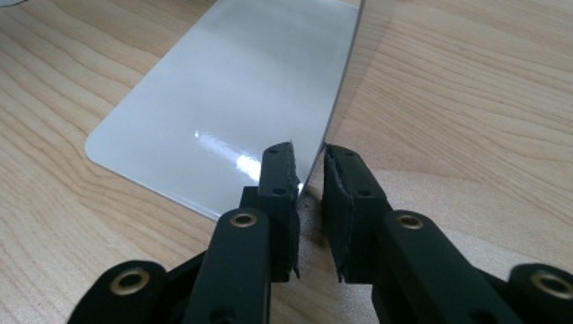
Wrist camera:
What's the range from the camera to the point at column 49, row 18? I'd say 16.0 cm.
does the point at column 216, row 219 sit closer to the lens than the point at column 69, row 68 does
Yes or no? Yes.
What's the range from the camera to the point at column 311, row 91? It's about 14.0 cm away.
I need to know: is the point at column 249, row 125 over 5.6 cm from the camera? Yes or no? Yes.
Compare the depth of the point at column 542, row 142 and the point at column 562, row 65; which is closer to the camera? the point at column 542, row 142
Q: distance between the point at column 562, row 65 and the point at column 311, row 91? Approximately 12.5 cm.
